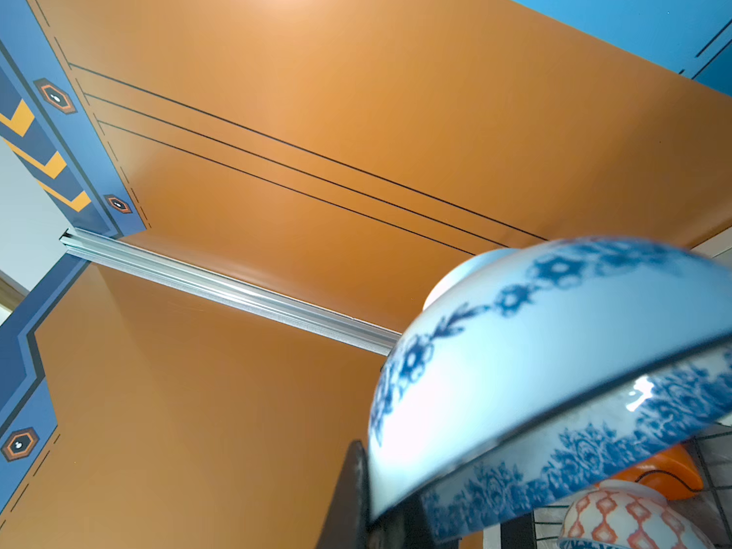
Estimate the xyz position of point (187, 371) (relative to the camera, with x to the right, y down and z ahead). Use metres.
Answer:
(-0.349, 0.178, 0.662)

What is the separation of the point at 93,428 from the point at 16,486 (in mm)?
109

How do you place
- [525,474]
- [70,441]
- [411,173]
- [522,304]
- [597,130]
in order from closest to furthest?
[522,304], [525,474], [597,130], [411,173], [70,441]

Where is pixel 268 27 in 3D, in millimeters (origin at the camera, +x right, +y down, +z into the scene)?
(-90, -216, 306)

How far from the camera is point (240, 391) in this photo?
2.186 feet

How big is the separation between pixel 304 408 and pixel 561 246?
68.2 cm

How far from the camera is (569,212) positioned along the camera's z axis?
38.6 centimetres

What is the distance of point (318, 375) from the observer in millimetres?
713

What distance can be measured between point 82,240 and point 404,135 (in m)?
0.72

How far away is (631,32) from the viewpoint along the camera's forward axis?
24.3cm

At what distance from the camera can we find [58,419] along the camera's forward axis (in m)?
0.58

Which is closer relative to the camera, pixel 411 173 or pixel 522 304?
pixel 522 304

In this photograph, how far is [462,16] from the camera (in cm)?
26.2

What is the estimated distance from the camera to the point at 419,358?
2.88 inches

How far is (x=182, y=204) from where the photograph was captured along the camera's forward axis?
0.56 meters

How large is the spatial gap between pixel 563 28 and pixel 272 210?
40.9 cm

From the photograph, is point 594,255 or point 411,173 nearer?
point 594,255

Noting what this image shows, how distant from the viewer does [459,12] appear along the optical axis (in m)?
0.26

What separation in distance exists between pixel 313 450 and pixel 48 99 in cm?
65.2

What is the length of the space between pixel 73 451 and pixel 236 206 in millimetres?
472

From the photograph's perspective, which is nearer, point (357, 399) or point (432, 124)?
point (432, 124)

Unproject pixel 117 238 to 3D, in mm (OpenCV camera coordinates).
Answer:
(-518, -70, 704)

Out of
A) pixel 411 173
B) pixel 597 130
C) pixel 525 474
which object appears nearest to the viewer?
pixel 525 474
